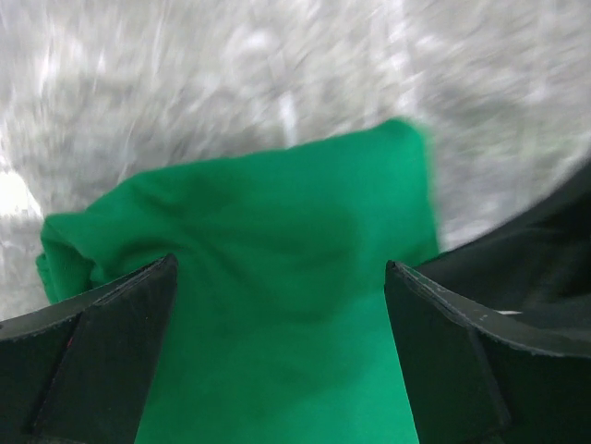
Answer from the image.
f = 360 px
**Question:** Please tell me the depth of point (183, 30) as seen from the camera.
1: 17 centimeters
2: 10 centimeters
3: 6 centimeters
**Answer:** 1

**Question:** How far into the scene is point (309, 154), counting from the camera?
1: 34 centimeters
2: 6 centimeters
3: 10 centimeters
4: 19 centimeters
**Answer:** 4

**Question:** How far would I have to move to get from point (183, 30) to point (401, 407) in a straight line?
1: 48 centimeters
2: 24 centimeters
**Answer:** 2

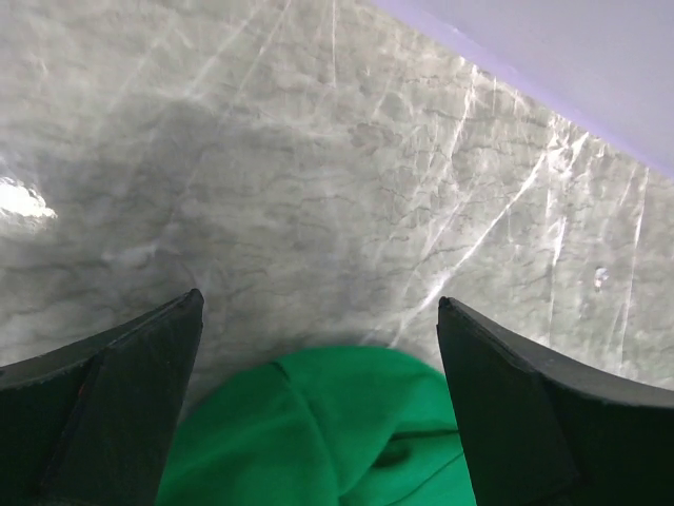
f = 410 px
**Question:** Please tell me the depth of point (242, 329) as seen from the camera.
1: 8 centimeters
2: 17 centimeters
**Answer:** 2

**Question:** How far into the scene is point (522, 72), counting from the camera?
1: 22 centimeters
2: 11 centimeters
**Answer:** 1

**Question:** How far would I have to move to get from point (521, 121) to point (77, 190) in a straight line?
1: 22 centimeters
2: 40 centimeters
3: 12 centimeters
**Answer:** 1

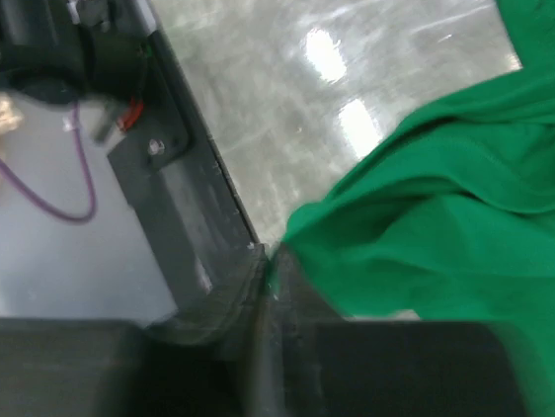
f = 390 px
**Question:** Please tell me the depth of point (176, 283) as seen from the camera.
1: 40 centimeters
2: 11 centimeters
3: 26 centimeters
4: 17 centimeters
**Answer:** 1

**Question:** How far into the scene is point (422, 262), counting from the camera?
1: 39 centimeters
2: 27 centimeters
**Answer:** 2

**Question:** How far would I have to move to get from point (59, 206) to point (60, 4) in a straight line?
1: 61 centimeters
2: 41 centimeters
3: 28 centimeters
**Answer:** 3

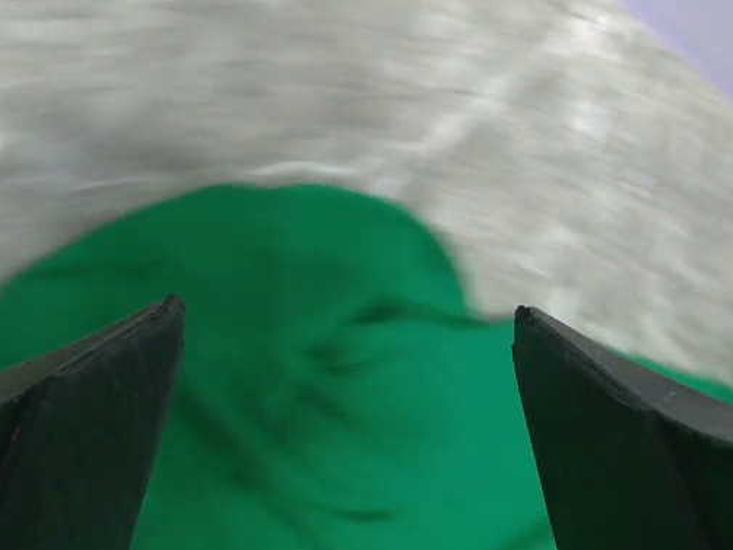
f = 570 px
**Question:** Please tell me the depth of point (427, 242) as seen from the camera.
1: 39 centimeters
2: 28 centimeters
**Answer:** 2

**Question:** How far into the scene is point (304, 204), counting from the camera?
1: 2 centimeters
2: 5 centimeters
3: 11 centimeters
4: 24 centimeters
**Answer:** 4

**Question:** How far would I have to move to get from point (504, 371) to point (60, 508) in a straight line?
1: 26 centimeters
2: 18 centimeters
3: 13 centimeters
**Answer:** 1

